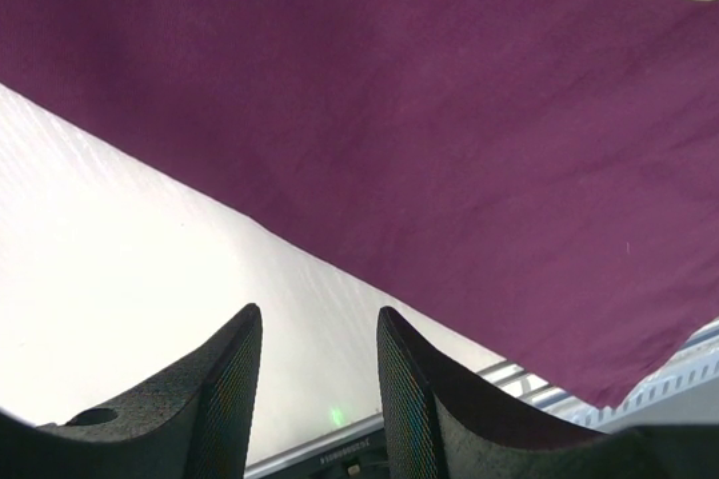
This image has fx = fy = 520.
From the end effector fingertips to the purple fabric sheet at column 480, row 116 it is 115 mm.
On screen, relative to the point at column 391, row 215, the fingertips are lower.
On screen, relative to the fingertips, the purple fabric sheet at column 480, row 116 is higher.
